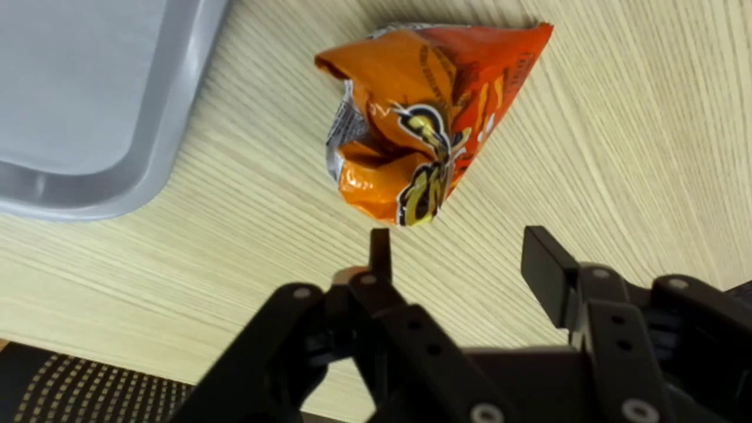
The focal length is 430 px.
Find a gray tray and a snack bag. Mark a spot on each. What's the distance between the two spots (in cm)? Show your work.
Gray tray: pixel (106, 57), depth ≈ 18.1 cm
Snack bag: pixel (435, 77), depth ≈ 14.9 cm
Gap in the image plane ≈ 13.6 cm
Depth gap = 18.1 - 14.9 = 3.2 cm
Total distance = √(gap in the image plane² + depth gap²) = √(13.6² + 3.2²) = 14.0 cm
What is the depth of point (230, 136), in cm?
22.1
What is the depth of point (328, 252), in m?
0.30
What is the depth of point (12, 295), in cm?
28.5
